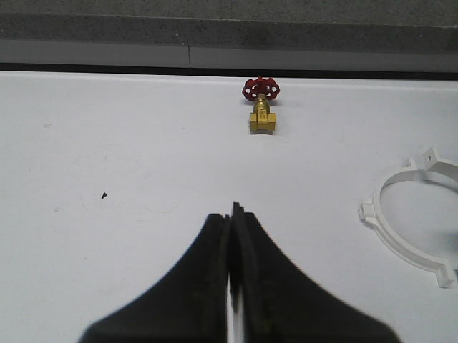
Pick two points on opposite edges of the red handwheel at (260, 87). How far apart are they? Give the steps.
True size: about 5.0 cm
Endpoints: (242, 89), (278, 87)
Size in the image = sqrt((278 - 242)^2 + (89 - 87)^2) = 36 px
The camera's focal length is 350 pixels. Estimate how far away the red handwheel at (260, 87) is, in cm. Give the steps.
Distance from the camera = focal length * true size / size in the image = 350 * 5.0 / 36 = 48.6 cm
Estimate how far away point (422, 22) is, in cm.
48.1
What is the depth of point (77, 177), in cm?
42.0
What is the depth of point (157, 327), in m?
0.058
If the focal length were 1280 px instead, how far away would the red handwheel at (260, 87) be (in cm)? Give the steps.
Distance from the camera = focal length * true size / size in the image = 1280 * 5.0 / 36 = 177.8 cm
